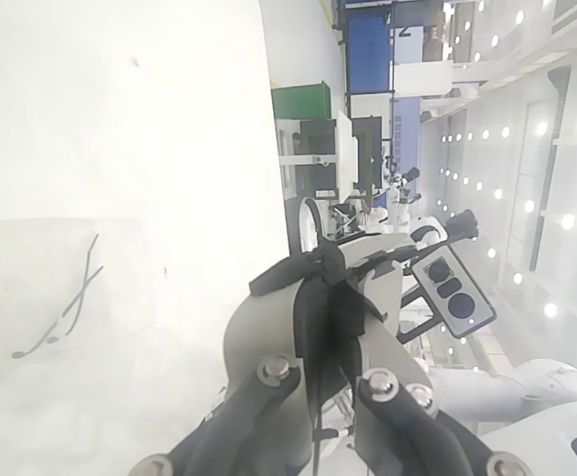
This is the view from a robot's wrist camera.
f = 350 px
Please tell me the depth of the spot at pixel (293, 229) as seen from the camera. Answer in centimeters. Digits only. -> 260.9
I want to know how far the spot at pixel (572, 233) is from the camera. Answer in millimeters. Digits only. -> 4817
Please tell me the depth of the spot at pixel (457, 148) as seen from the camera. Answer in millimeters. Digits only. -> 6701
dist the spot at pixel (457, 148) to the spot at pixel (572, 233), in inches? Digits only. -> 104.2
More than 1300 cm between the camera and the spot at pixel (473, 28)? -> no
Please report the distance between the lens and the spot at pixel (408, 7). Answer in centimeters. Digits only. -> 559.0
